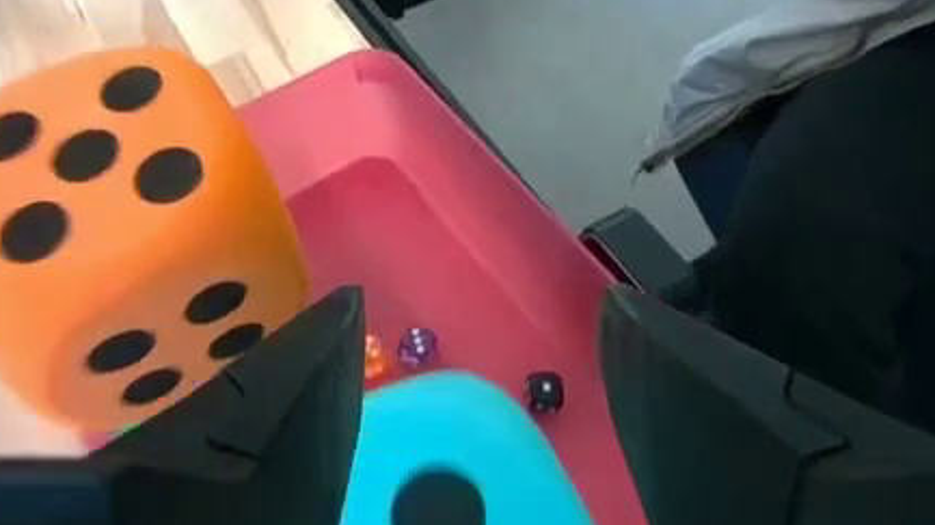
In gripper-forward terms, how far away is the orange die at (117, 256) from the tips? 5 cm.
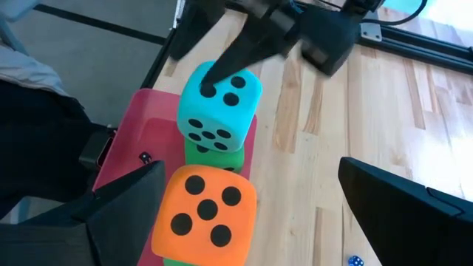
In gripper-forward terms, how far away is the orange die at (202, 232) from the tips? 5 cm.
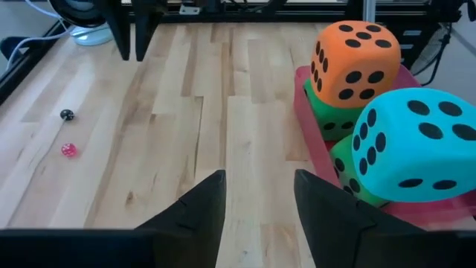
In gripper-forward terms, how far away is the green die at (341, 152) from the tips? 16 cm.
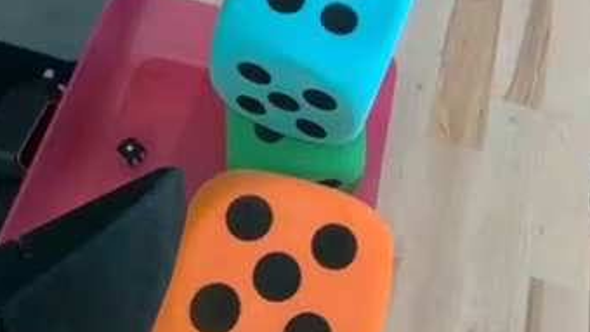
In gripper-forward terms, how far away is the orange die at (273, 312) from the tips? 6 cm.
